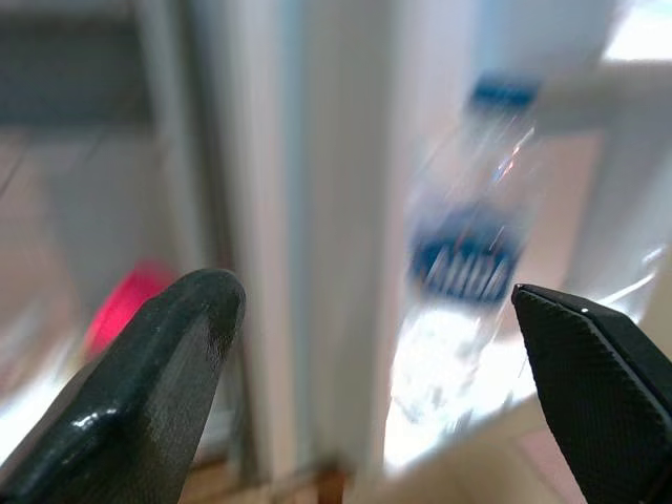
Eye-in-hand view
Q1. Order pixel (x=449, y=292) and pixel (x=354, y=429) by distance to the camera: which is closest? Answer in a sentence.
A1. It looks like pixel (x=449, y=292) is nearer.

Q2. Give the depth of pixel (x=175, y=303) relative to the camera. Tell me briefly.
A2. Somewhere near 0.073 meters.

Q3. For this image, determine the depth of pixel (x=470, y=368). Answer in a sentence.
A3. I'd estimate 0.248 meters.

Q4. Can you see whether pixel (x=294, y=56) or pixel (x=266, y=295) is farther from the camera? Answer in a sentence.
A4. It's pixel (x=266, y=295).

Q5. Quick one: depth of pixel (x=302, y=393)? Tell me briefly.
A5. Maybe 0.258 meters.

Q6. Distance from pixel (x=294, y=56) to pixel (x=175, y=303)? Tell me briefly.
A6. Just about 0.136 meters.

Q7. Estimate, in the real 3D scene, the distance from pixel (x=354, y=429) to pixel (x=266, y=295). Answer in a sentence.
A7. The distance is about 0.107 meters.

